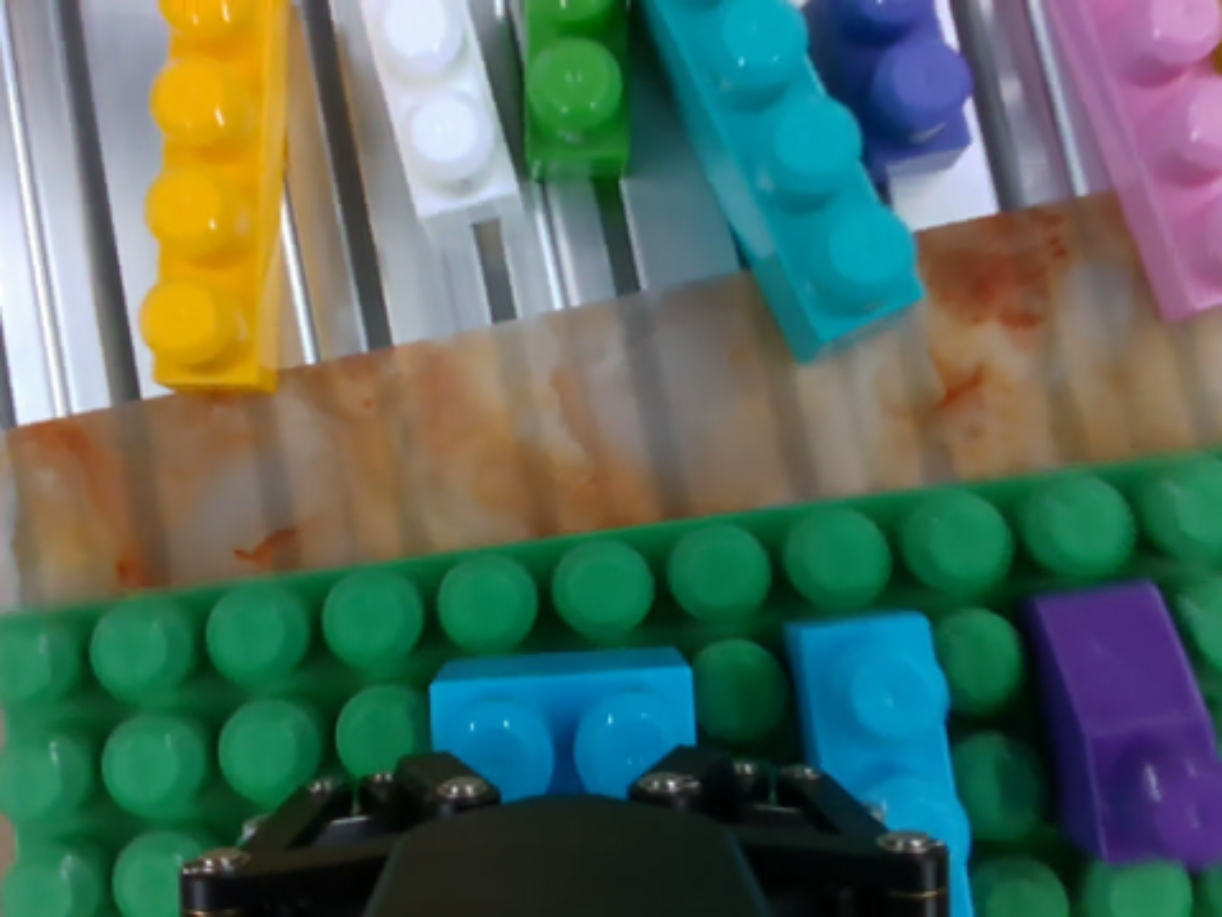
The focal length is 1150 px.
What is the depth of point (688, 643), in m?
0.300
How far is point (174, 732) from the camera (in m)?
0.289
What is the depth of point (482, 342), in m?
0.360
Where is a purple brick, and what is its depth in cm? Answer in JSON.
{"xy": [1126, 714], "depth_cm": 26.6}
